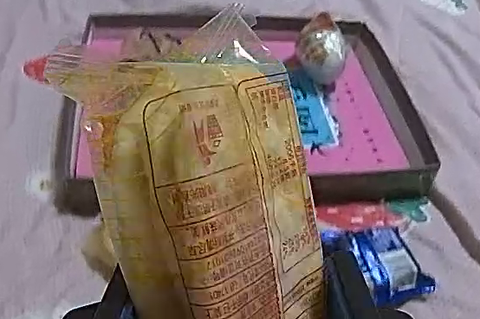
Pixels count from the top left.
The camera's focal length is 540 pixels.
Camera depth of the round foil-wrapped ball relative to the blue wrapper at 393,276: farther.
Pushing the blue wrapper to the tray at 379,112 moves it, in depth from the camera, farther
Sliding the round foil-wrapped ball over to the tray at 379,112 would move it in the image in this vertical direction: down.
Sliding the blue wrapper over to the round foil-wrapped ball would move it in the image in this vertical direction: up.
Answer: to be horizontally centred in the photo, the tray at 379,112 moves left.
